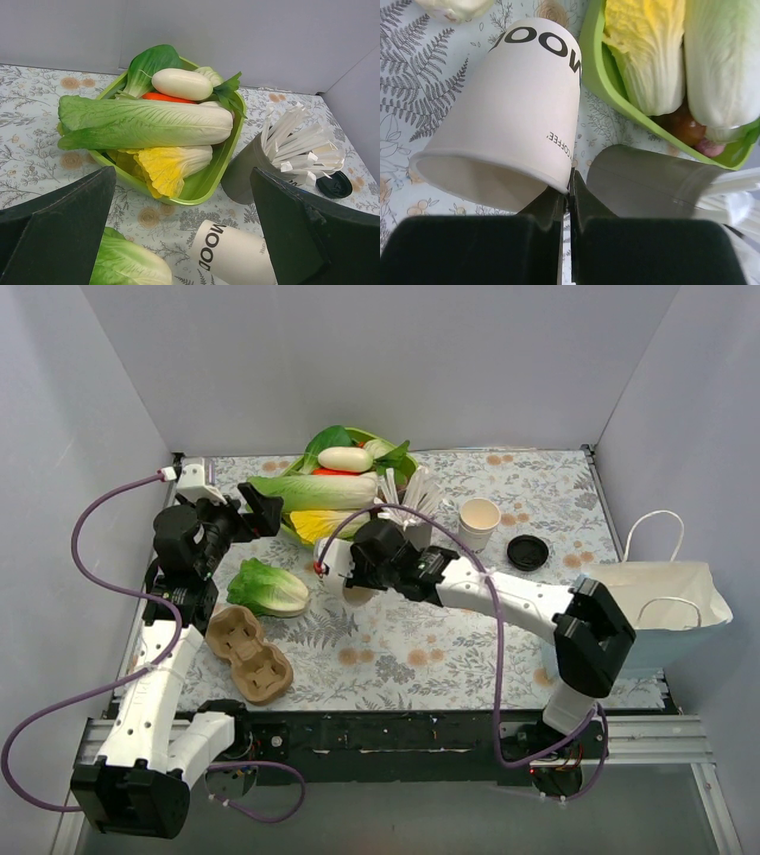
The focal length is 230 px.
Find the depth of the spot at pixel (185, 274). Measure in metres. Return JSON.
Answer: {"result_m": 0.401}
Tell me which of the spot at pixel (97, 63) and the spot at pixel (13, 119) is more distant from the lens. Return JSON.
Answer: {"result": "spot at pixel (97, 63)"}
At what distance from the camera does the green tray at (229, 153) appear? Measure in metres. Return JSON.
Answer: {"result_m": 0.473}
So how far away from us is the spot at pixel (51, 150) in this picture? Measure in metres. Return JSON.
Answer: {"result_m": 0.438}
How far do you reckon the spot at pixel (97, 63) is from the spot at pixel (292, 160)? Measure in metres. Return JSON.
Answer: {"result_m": 0.499}
